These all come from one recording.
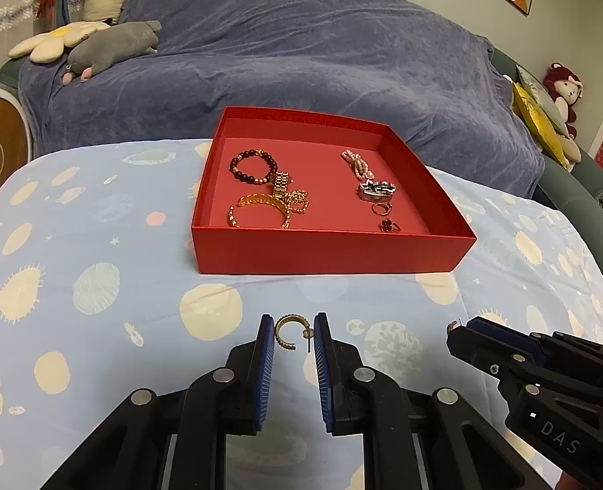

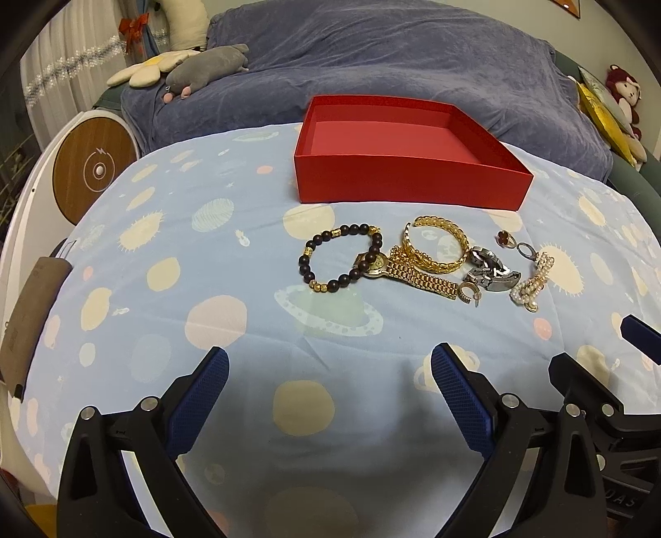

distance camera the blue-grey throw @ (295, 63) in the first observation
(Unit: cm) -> 78.4 centimeters
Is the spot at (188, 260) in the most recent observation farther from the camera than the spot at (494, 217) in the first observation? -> no
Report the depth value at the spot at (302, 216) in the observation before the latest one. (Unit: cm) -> 26.4 centimeters
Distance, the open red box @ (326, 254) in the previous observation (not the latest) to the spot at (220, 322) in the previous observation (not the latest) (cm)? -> 9.0 centimeters
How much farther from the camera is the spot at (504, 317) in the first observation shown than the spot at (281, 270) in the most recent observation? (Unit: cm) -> 3.1 centimeters
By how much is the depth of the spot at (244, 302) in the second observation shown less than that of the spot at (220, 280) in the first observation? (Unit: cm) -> 2.7 centimeters
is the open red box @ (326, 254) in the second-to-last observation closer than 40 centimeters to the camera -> yes
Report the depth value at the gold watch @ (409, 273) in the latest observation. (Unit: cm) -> 17.6 centimeters
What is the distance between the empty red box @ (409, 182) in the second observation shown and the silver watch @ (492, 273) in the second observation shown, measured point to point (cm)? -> 10.8 centimeters
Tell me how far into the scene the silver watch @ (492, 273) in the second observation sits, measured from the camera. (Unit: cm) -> 17.0 centimeters
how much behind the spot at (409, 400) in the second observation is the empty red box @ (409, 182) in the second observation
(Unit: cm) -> 8.7 centimeters
